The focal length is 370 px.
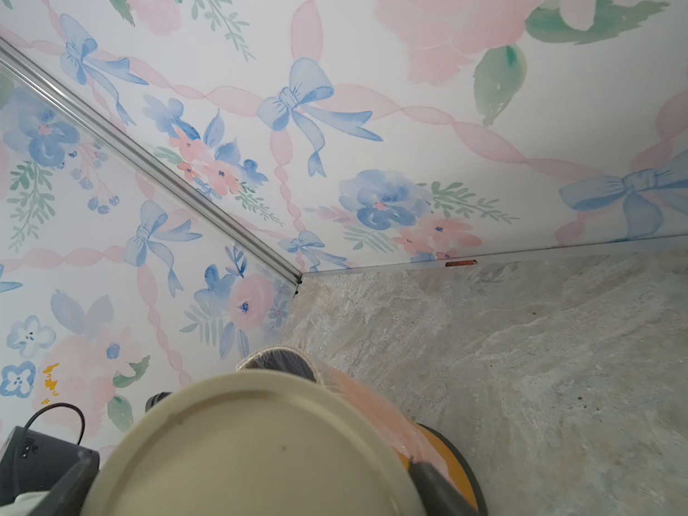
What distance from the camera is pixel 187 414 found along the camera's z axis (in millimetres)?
88

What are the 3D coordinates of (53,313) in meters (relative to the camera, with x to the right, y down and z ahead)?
(-0.545, 0.096, 0.599)

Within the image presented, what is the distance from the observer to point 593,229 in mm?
567

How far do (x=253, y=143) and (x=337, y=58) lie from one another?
0.739ft

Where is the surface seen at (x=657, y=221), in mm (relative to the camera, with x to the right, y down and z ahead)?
(352, -38, 526)

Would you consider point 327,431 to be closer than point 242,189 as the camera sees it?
Yes

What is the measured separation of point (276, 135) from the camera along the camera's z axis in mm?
596

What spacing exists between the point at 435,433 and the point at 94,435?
0.617 meters

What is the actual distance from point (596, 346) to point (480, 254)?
0.212m

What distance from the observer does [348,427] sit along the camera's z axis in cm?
9.4

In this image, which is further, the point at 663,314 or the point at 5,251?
the point at 5,251

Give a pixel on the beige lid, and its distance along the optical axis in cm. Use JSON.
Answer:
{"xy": [253, 491], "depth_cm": 8.5}

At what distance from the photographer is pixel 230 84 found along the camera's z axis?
53.4cm

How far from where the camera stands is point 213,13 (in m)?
0.450

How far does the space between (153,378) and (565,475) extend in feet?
2.277

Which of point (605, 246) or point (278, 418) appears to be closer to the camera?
point (278, 418)

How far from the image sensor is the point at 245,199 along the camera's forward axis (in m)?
0.785

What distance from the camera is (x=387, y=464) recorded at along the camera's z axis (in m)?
0.092
